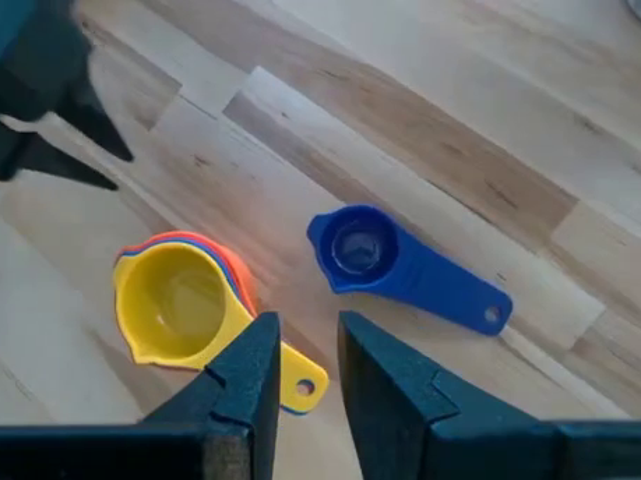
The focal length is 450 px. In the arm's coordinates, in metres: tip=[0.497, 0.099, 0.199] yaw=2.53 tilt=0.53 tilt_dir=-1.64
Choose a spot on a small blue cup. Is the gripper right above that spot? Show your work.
Small blue cup: at (359, 251)
Spot straight below the gripper: (373, 305)
Gap right in the image ≈ -0.008 m
Gap up in the image ≈ 0.034 m
Image right, in the arm's axes = (cos(yaw), sin(yaw)) = (cos(2.53), sin(2.53)) = (-0.819, 0.574)
Image up, in the arm's axes = (-sin(yaw), cos(yaw)) = (-0.574, -0.819)
Move = gap right * image right + gap up * image up = -0.008 * (-0.819, 0.574) + 0.034 * (-0.574, -0.819) = (-0.013, -0.032) m
New position = tip + move = (0.497, 0.099) + (-0.013, -0.032) = (0.484, 0.067) m
Length of the move = sqrt((-0.013)^2 + (-0.032)^2) = 0.035 m
Lined up (within 0.02 m)? 0.035 >= 0.02, so no
